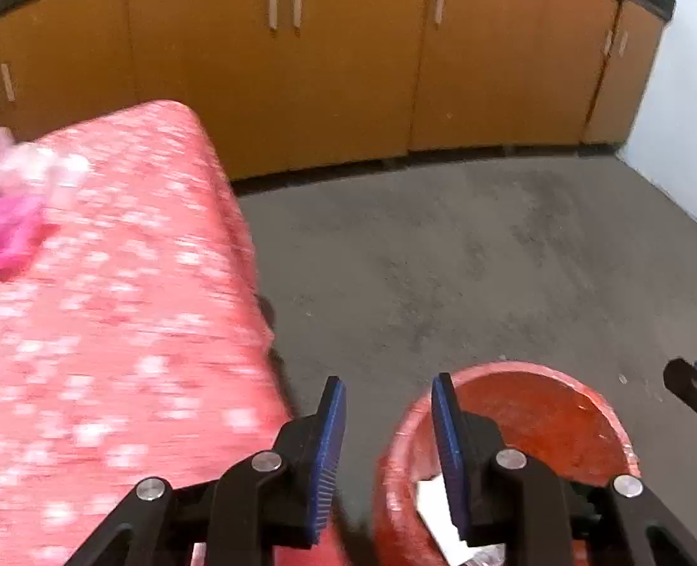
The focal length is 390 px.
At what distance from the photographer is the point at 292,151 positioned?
107.0 cm

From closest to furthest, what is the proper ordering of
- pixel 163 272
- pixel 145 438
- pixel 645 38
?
1. pixel 145 438
2. pixel 163 272
3. pixel 645 38

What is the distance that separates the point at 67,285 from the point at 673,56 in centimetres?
198.1

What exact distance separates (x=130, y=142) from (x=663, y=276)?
51.82 inches

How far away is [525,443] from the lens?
0.47 m

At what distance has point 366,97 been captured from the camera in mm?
1010

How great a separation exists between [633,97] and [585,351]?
130.5 cm

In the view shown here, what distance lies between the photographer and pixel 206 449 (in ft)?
0.42

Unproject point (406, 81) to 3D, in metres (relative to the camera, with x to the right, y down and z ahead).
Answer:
(0.155, -0.578, 1.005)

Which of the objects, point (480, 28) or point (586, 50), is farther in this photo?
point (586, 50)

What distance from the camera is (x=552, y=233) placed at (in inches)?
40.58

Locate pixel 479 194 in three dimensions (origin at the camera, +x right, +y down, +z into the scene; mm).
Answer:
(410, -284, 1161)

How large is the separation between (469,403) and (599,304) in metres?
0.64

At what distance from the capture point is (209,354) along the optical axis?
0.16 meters

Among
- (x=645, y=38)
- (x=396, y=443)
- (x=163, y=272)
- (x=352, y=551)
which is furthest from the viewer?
(x=645, y=38)

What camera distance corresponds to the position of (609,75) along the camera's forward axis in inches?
44.13

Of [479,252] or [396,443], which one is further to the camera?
[479,252]

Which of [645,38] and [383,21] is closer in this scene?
[383,21]

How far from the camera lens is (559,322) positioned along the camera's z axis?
80.2 centimetres

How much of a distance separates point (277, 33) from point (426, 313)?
0.76m

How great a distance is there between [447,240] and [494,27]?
26.88 inches

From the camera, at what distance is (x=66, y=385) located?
0.455ft

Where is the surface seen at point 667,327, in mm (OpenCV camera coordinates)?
(840, 118, 773)
